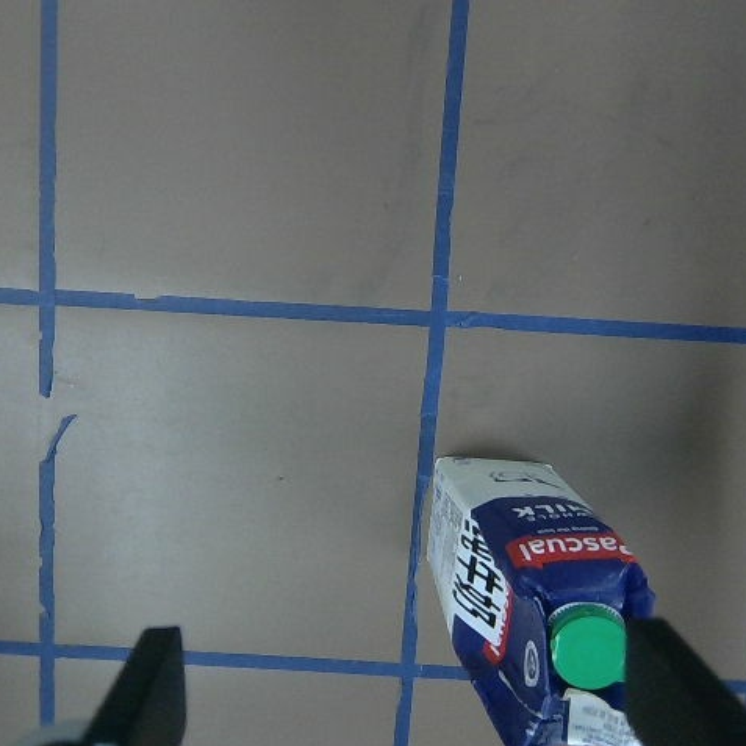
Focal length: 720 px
Query: Relative to the green cap near 587,629, is the camera's pointing error a leftward one?
Result: yes
Query: Turning the photo upside down by flipping it top to bottom, on which side would the red label near 535,551 appear, right or left?
Result: right
Query: Of two statements, 'the green cap near 587,629 is left of the centre' and 'the green cap near 587,629 is right of the centre', which is true, the first or the second?
Result: the second
